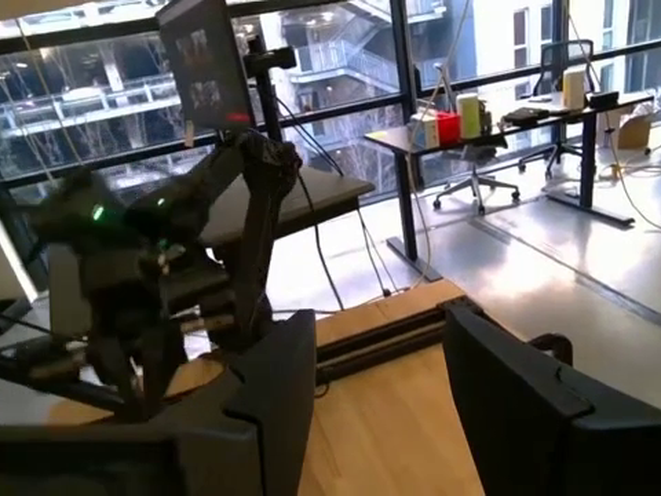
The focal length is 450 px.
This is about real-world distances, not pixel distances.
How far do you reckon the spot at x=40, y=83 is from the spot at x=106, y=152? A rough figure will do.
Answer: 0.6 metres
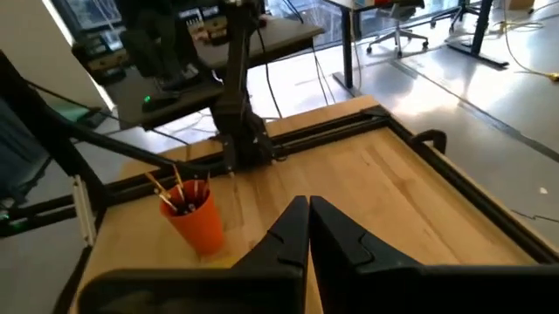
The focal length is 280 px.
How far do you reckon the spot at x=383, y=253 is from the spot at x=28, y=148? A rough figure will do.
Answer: 3.4 metres
